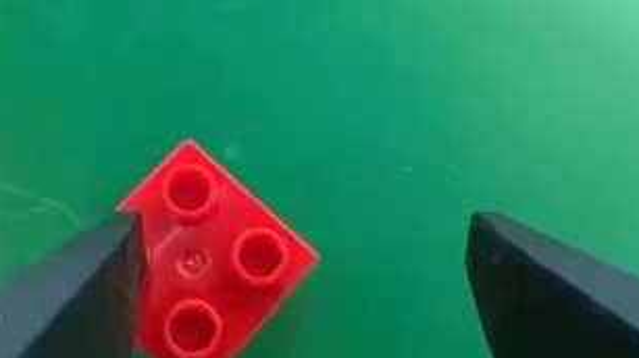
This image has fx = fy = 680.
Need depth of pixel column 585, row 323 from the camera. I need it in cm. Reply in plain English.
In camera coordinates, pixel column 585, row 323 has a depth of 8.0cm.

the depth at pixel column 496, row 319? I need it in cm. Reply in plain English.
Pixel column 496, row 319 appears at a camera distance of 10.2cm.

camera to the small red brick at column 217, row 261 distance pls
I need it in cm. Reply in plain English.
The small red brick at column 217, row 261 lies at roughly 11.5cm from the camera.

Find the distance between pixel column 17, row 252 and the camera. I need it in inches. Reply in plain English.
The z-distance from the camera to pixel column 17, row 252 is 5.1in.

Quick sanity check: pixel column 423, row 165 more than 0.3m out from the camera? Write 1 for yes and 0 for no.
0

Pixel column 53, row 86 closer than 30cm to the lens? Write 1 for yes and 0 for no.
1

